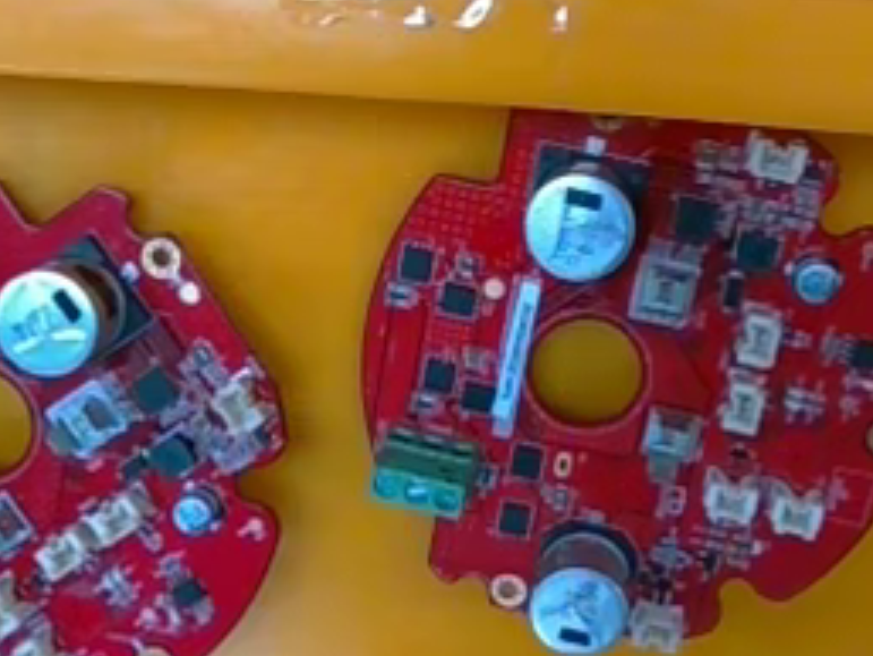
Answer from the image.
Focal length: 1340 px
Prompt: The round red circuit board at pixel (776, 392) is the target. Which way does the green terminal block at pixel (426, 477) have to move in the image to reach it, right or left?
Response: right

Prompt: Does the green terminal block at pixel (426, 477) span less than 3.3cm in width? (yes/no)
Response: yes

